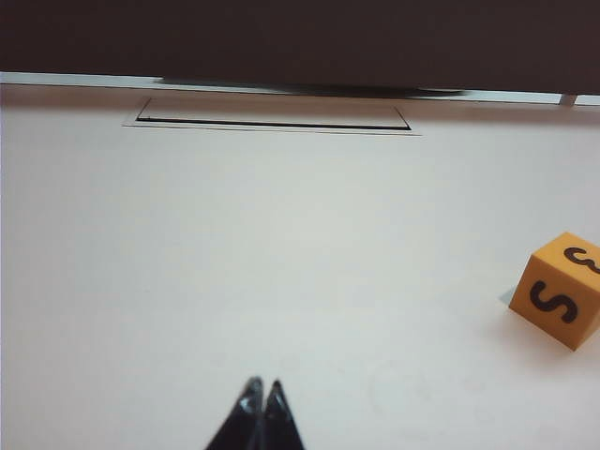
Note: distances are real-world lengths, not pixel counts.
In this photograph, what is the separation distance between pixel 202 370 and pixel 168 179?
0.252 metres

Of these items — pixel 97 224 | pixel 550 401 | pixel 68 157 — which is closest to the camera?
pixel 550 401

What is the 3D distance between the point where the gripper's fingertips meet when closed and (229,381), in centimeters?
17.3

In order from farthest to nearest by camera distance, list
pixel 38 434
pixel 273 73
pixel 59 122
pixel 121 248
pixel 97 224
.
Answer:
pixel 273 73 → pixel 59 122 → pixel 97 224 → pixel 121 248 → pixel 38 434

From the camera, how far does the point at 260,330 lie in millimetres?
288

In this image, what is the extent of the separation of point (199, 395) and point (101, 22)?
1.957 feet

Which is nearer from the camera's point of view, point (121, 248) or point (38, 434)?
point (38, 434)

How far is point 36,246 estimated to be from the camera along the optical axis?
34.8cm

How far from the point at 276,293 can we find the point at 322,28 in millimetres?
481

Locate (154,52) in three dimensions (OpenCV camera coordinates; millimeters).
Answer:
(-235, -265, 655)

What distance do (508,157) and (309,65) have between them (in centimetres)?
33.2

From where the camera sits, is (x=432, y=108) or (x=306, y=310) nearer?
(x=306, y=310)

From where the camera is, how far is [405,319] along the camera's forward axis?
30.5cm

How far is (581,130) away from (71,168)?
0.699 meters

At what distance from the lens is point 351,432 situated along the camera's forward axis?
232mm

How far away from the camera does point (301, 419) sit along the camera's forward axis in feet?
0.778

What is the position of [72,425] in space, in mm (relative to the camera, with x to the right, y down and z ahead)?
(-125, 106, 227)

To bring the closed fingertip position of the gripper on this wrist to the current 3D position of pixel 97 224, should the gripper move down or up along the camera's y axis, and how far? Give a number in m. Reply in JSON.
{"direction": "up", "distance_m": 0.039}

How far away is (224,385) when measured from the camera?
9.91 inches

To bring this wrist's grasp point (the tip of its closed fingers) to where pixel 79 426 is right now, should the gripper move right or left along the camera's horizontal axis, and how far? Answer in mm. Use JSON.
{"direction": "left", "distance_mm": 112}

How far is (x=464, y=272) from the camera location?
35.1cm

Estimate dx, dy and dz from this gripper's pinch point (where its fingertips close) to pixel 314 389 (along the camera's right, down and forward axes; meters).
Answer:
(0.013, 0.059, 0.158)

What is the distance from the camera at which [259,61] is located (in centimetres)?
67.1

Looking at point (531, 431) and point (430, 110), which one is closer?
point (531, 431)

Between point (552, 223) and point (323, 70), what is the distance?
42.0 cm

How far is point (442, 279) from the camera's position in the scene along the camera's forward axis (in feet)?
1.125

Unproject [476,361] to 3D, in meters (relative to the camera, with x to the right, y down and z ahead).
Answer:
(0.109, 0.088, 0.277)
